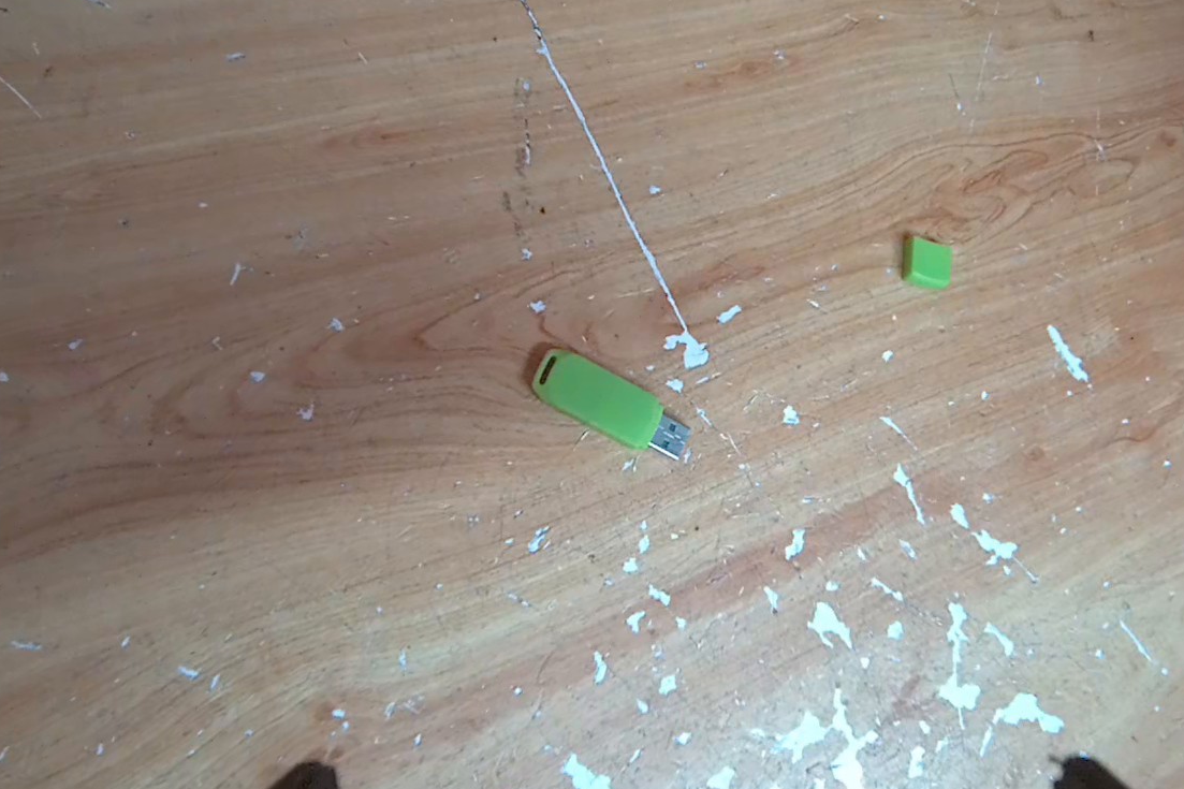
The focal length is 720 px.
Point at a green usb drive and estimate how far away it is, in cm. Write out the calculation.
Pixel: (572, 385)
Opposite edges: (539, 366), (686, 445)
Size in pixels = sqrt((686 - 539)**2 + (445 - 366)**2) = 167 px
Real size ~ 5.7 cm
Depth = focal length * real size / size in pixels = 720 * 5.7 / 167 = 24.6 cm
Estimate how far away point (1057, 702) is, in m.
0.284
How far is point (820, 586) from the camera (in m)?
0.263
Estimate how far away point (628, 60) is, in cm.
28.0
